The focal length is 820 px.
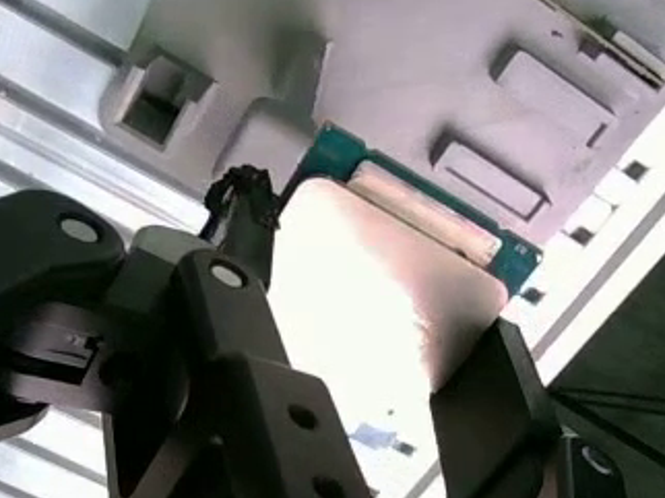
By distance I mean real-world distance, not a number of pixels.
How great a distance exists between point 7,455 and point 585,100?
1.242 ft

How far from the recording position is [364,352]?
0.151m

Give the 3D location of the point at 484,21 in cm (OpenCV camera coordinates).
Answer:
(6.6, -9.8, 36.8)

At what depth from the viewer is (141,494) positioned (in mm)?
99

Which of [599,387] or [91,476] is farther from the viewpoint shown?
[599,387]

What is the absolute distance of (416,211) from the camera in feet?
0.464

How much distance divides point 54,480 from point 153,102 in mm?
255

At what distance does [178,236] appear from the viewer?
0.415 feet

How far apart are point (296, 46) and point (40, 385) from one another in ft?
0.952

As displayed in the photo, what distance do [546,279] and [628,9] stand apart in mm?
135

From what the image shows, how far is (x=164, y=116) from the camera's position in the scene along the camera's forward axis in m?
0.370

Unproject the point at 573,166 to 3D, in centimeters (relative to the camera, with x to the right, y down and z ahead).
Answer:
(11.3, -3.8, 39.3)

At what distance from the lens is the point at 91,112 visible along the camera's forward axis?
395 millimetres

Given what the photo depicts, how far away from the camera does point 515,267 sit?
14.7 cm

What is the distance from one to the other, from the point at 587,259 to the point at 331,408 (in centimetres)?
35.5

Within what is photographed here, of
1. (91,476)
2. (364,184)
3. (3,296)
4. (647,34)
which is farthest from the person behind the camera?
(91,476)

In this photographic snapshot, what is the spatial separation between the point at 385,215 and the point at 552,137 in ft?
0.874

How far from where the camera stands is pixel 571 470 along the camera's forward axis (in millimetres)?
113

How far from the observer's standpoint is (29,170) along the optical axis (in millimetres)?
408

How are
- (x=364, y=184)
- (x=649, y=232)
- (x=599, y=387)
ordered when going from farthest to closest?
1. (x=599, y=387)
2. (x=649, y=232)
3. (x=364, y=184)

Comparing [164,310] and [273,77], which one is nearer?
[164,310]

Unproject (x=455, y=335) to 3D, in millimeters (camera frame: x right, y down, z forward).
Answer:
(22, 16, 150)
